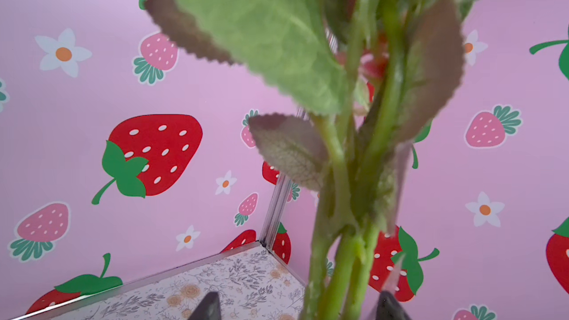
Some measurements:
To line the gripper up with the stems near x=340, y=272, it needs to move 1.1 cm right.
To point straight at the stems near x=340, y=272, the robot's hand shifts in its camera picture up.
